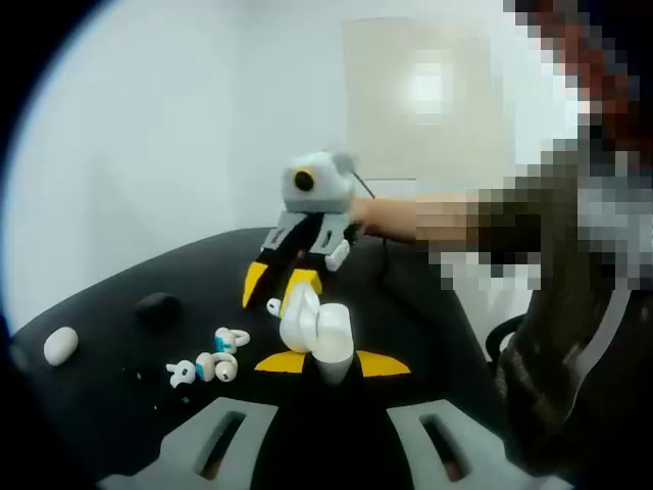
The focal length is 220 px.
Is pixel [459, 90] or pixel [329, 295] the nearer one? pixel [329, 295]
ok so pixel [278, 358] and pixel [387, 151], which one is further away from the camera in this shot pixel [387, 151]
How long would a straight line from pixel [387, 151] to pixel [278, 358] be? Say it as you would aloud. twenty-six inches
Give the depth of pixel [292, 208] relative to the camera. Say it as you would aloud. ten inches
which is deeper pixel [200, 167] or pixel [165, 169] pixel [200, 167]
